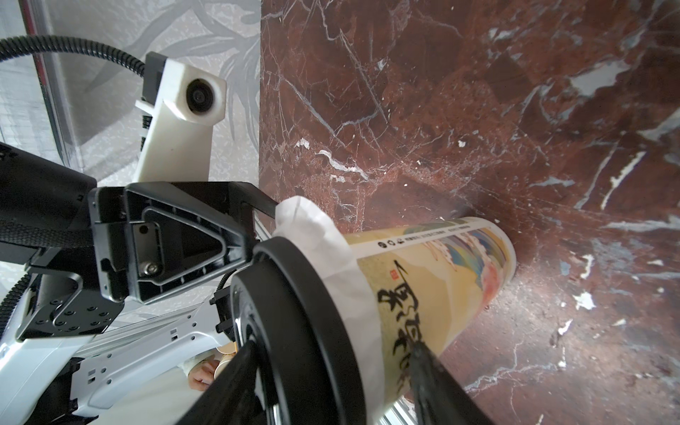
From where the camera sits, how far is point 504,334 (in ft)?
0.625

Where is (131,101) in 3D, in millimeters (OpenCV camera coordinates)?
(-402, -209, 475)

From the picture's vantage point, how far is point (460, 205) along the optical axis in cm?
20.7

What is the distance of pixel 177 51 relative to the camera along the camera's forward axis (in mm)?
486

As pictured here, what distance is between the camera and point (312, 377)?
72 millimetres

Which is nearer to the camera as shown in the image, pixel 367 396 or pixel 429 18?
pixel 367 396

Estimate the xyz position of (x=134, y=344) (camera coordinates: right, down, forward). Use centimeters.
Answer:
(-29.4, 18.1, 35.3)

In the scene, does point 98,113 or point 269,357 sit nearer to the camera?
point 269,357

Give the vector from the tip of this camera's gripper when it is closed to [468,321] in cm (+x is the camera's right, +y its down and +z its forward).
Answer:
(7.1, 0.3, 3.2)

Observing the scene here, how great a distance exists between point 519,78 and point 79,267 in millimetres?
360

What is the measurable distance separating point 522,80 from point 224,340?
452 millimetres

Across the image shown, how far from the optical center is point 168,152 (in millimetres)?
165

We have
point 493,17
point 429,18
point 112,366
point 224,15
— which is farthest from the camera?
point 224,15

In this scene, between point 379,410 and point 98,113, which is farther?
point 98,113

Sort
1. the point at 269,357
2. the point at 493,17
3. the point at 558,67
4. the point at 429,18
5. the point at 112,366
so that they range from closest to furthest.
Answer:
1. the point at 269,357
2. the point at 558,67
3. the point at 493,17
4. the point at 429,18
5. the point at 112,366

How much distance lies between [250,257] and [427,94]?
7.98 inches

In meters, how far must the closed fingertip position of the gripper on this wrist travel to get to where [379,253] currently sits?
0.041

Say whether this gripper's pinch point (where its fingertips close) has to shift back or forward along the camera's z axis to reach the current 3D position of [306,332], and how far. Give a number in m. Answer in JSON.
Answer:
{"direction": "back", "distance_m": 0.019}

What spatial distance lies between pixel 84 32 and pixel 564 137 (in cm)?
67.7

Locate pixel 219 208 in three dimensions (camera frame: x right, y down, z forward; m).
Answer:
(-0.087, -0.004, 0.184)

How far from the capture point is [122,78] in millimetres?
456

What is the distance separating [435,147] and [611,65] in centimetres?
10.8

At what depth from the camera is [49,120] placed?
397 millimetres

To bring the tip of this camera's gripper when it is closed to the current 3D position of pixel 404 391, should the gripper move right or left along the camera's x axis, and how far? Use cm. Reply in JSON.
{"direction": "right", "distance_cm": 2.7}

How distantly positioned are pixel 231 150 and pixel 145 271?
1.760 ft

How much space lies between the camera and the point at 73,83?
42.5 cm

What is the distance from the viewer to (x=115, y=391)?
1.066 ft
